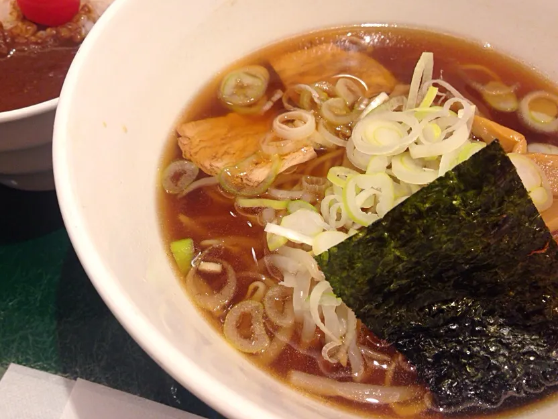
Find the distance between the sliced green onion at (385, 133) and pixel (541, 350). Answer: Around 8.0 centimeters.
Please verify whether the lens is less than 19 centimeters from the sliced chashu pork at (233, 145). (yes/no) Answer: no
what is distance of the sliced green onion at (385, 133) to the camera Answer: About 24.6 centimeters from the camera.
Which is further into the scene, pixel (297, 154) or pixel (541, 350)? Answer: It's pixel (297, 154).
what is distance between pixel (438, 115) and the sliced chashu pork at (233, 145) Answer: It comes to 7.2 centimeters.
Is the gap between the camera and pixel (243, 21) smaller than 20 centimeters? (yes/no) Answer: no
